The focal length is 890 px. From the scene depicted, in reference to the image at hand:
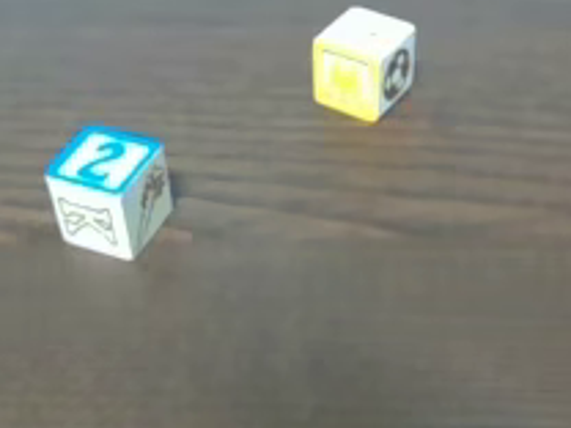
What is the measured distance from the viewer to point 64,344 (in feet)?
0.93

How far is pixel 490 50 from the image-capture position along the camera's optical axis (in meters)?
0.40

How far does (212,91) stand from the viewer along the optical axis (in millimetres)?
382

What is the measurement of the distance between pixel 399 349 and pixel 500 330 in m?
0.03

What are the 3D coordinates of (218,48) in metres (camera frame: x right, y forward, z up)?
(-0.029, 0.407, 0.072)

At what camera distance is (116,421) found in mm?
259

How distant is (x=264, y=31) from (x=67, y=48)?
88mm

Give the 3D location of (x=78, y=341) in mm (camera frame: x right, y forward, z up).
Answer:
(-65, 283, -41)

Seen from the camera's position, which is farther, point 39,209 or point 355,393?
point 39,209

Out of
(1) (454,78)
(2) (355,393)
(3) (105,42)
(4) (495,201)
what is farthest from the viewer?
(3) (105,42)

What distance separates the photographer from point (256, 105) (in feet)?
1.23

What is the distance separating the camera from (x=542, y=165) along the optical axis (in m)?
0.34

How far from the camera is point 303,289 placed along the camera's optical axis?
0.30m

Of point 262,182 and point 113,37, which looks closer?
point 262,182

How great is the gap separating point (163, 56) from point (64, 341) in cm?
16.4

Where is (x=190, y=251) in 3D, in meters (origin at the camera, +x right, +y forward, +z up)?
(-0.032, 0.312, -0.013)

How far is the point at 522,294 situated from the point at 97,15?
0.25m

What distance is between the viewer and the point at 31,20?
42.8cm

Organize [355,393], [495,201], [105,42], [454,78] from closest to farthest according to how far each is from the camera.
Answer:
[355,393] → [495,201] → [454,78] → [105,42]

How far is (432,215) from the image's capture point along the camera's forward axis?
32.3cm

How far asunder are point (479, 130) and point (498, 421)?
0.14 meters

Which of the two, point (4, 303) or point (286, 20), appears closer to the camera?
point (4, 303)
